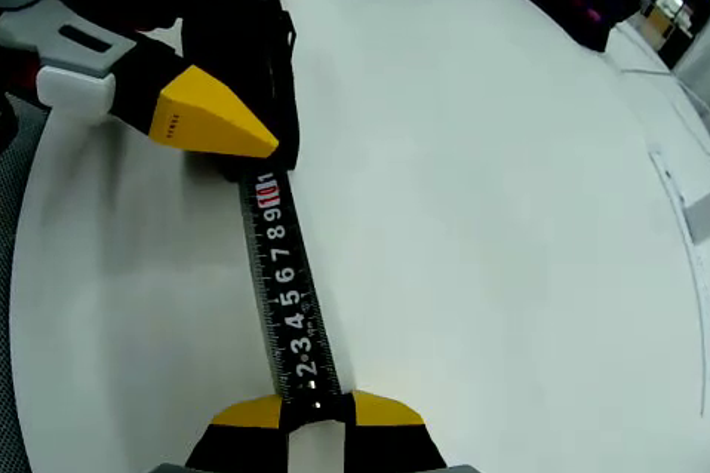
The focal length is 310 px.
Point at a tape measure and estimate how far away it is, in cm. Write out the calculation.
Pixel: (292, 323)
Opposite edges: (258, 305), (314, 291)
Span in the image = √((314 - 258)² + (305 - 291)²) = 58 px
Physical span ≈ 2.2 cm
Depth = focal length × physical span / span in the image = 310 × 2.2 / 58 = 11.8 cm
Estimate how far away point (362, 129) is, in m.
0.17
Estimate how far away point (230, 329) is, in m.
0.13
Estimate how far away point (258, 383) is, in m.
0.12
